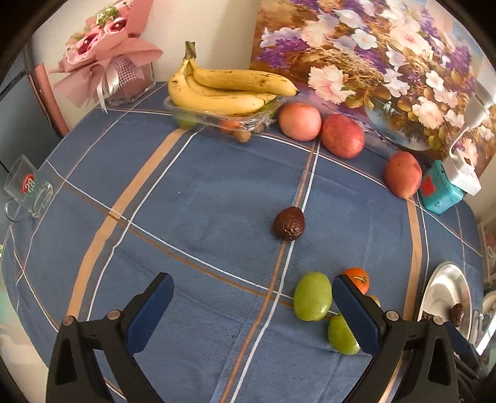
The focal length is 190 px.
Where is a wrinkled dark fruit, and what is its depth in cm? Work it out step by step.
Pixel: (289, 224)
Edge pixels: (276, 216), (304, 230)
Apparent size = sqrt((304 - 276)^2 + (230 - 216)^2) = 31 px
Actual size: about 3.4 cm
Depth = focal length * actual size / apparent size = 190 * 3.4 / 31 = 20.8 cm
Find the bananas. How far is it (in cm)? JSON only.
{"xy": [226, 90], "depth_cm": 25.5}
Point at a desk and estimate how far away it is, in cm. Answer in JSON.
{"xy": [201, 192], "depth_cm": 23.1}
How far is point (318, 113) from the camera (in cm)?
25.7
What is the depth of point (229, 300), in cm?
17.8
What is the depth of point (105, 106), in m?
0.35
